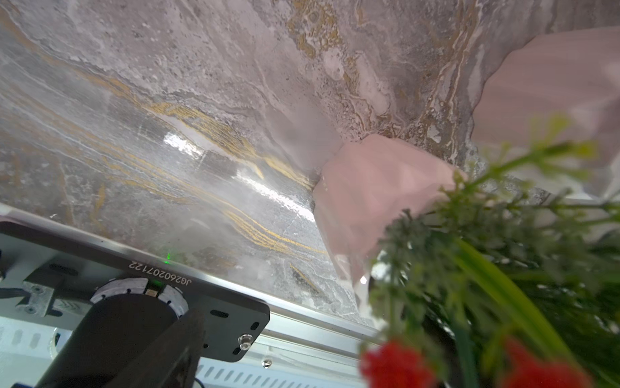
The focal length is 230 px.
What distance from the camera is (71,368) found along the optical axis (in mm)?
128

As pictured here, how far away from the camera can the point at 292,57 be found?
13.2 cm

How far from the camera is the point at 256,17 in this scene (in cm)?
12.0

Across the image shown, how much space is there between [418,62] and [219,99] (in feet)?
0.421

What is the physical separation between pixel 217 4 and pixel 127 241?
155 mm

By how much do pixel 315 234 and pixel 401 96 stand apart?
11.5 centimetres

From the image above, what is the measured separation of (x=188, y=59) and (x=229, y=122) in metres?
0.037

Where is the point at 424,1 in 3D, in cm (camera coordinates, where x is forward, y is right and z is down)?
(13.3, 6.8, -10.7)

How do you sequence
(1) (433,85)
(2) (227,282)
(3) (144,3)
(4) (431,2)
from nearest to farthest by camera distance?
(3) (144,3)
(4) (431,2)
(1) (433,85)
(2) (227,282)

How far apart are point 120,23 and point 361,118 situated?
0.142 metres

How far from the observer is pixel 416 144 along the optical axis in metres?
0.174

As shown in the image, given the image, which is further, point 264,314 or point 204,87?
point 264,314

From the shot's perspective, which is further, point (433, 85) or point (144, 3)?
point (433, 85)

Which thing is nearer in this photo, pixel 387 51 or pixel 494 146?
pixel 387 51

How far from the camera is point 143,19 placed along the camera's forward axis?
0.110 m

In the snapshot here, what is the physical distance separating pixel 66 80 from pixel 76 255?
10.3cm

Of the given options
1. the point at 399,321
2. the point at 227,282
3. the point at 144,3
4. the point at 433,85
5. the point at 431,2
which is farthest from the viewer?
the point at 227,282

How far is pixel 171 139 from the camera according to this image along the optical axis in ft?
0.449

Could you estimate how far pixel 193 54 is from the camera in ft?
0.397

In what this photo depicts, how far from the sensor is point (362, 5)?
5.02 inches

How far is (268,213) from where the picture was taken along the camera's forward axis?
0.173m

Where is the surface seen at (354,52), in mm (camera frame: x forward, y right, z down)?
(137, 27, -80)

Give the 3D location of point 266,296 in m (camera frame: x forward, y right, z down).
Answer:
(0.209, -0.040, 0.087)
